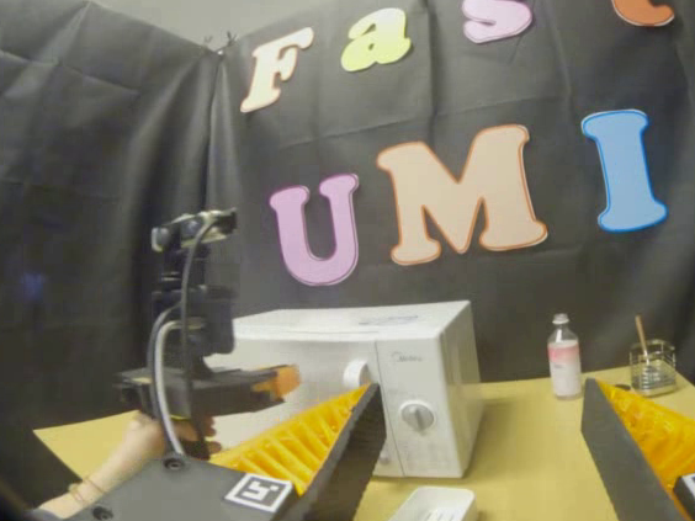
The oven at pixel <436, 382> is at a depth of 0.435 metres.
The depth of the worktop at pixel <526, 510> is 0.337 metres.
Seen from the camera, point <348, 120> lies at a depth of 1.024 metres.
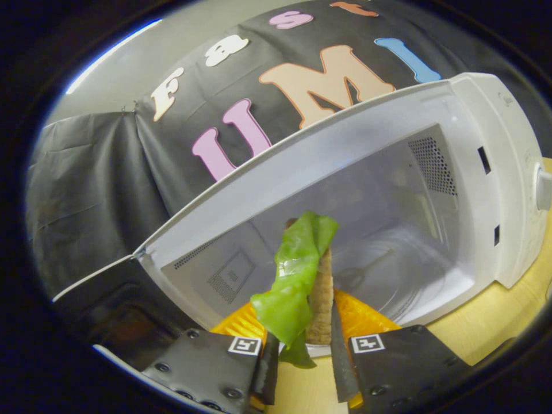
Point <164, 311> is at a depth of 0.542 metres.
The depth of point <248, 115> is 0.543 metres.
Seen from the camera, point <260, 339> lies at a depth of 0.068 metres.
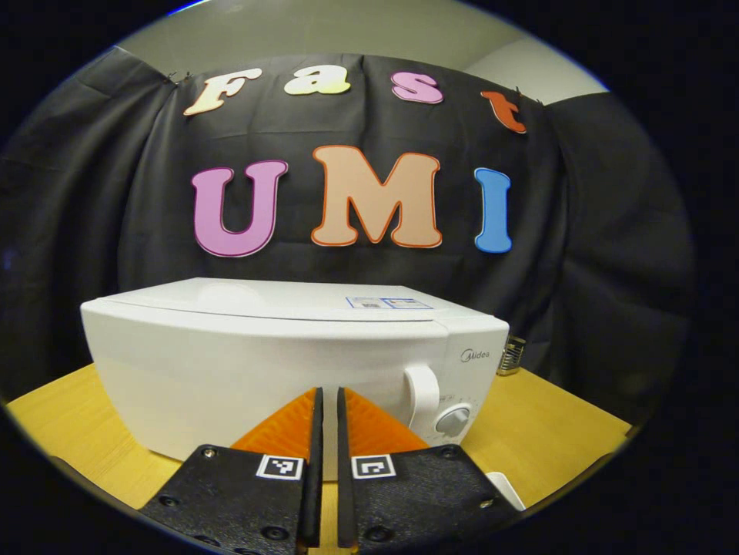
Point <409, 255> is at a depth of 0.646 metres.
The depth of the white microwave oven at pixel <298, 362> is 0.148 metres.
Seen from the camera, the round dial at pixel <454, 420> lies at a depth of 0.187 metres.
